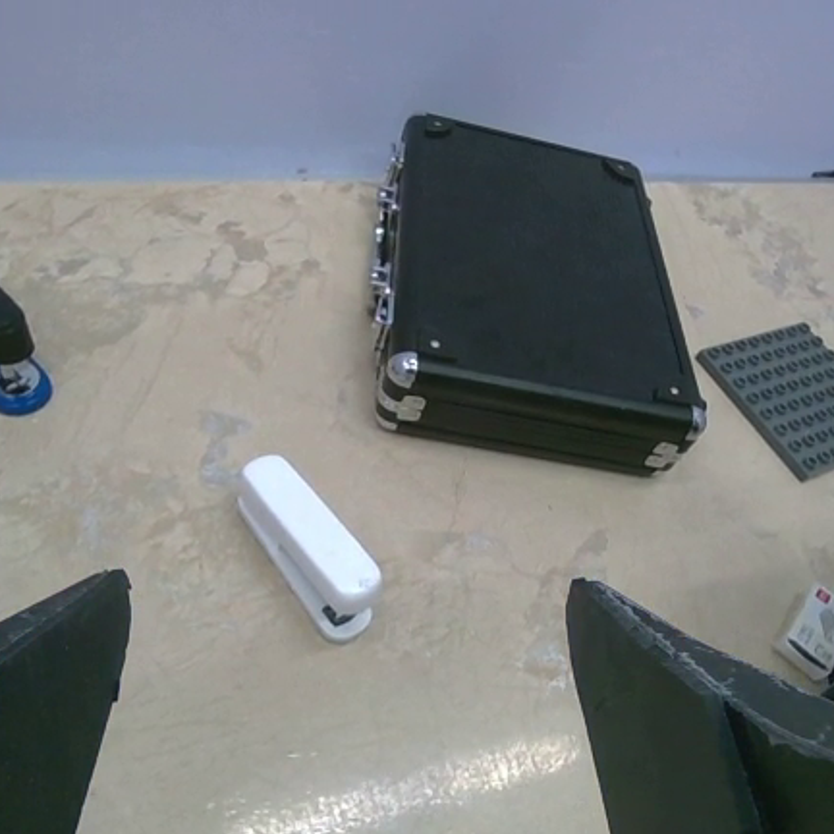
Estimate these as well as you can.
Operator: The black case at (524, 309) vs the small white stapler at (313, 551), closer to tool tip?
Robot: small white stapler
